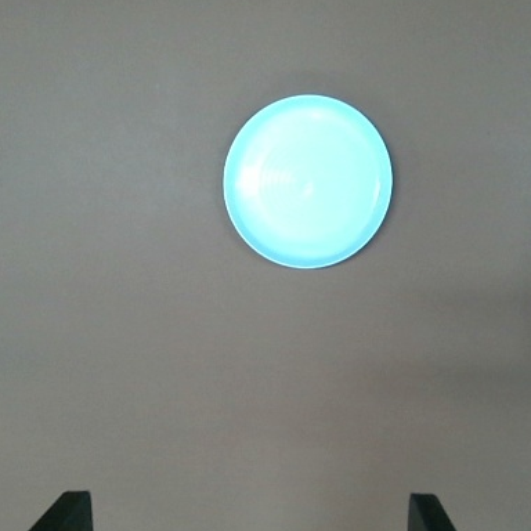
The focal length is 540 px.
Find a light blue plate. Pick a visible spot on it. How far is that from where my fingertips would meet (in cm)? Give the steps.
Where the fingertips would meet: pixel (250, 523), depth ≈ 16.4 cm
Light blue plate: pixel (309, 170), depth ≈ 59.7 cm
Forward = object depth - fingertip depth = 59.7 - 16.4 = 43.3 cm
Right of the fingertips ≈ 3.9 cm
Down from the fingertips ≈ -23.0 cm
Total distance = √(forward² + right² + down²) = √(43.3² + 3.9² + (-23.0)²) = 49.2 cm
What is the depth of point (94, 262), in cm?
64.7
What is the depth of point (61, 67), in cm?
61.0
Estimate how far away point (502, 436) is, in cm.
63.2
